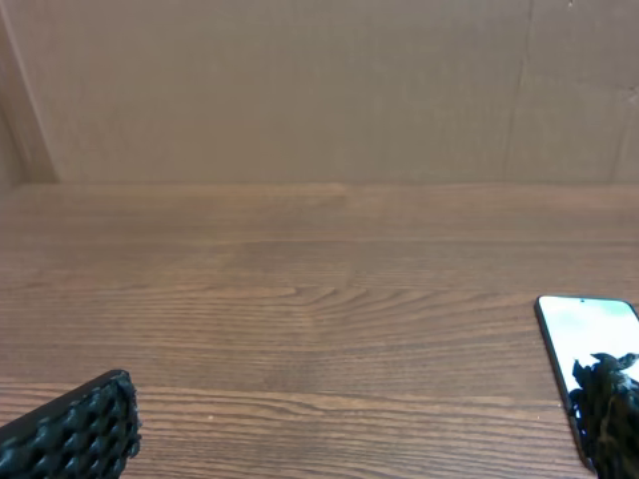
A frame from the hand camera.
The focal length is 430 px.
Estimate the camera's range to the spot at pixel [389, 373]. Reply in plain English.
Answer:
By my estimate, the spot at pixel [389, 373] is 313 mm from the camera.
I need to know: is the spot at pixel [430, 422] over 200 mm from the camera? Answer yes or no.
Answer:
yes
What's the depth to the spot at pixel [543, 357]? Reply in plain English.
Answer:
In camera coordinates, the spot at pixel [543, 357] has a depth of 313 mm.
Along the viewing direction, how far away is the spot at pixel [533, 145]? Reply in plain English.
Answer:
From where the picture was taken, the spot at pixel [533, 145] is about 564 mm away.
the spot at pixel [348, 347] vs the spot at pixel [378, 264], which is further away
Reply in plain English.
Answer:
Comparing the spot at pixel [378, 264] and the spot at pixel [348, 347], the more distant object is the spot at pixel [378, 264].
Tell me the distance from the viewpoint to the spot at pixel [603, 385]. Reply in plain English.
Answer:
The picture puts the spot at pixel [603, 385] at a depth of 80 mm.
Between the spot at pixel [603, 385] and the spot at pixel [348, 347], what's the distance? Reply in plain English.
Answer:
A string stretched from the spot at pixel [603, 385] to the spot at pixel [348, 347] would measure 266 mm.
